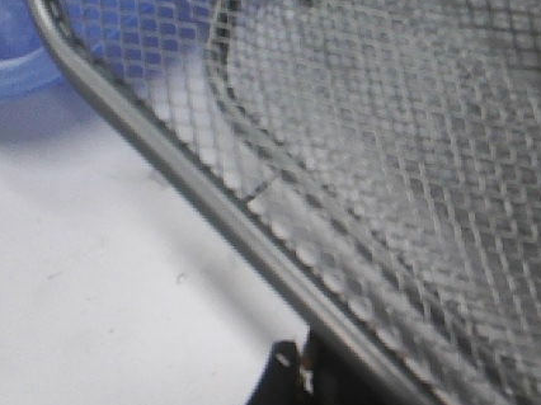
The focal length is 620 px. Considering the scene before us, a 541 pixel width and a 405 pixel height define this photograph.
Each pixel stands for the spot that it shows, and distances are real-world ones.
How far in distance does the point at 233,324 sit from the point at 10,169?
0.092 meters

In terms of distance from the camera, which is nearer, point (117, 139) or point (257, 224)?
point (257, 224)

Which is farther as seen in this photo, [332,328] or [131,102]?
[131,102]

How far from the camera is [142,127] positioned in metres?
0.124

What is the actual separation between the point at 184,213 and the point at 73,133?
4.9 centimetres

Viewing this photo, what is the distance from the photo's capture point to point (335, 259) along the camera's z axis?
0.200 metres

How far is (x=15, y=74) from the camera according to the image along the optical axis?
0.194 meters

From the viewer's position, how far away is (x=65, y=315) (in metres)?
0.196

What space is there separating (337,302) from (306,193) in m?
0.101

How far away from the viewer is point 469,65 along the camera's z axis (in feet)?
0.722

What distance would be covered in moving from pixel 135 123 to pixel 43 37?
3.0 centimetres

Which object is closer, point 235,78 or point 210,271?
point 210,271

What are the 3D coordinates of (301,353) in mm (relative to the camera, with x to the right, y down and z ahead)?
(5, 26, 105)

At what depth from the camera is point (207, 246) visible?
0.201 meters

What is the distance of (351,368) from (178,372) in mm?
100

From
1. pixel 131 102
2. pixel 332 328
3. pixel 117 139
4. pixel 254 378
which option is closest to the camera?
pixel 332 328

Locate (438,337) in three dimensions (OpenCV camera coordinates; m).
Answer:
(0.052, 0.041, 0.189)

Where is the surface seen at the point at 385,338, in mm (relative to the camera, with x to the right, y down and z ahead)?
(35, 42, 190)

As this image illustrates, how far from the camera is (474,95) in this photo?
0.216 m

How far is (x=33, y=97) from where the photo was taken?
0.222 metres

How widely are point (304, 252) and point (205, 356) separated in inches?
1.75

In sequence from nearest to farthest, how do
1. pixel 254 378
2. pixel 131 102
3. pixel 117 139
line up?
pixel 131 102
pixel 254 378
pixel 117 139

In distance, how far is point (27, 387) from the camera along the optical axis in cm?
18.9
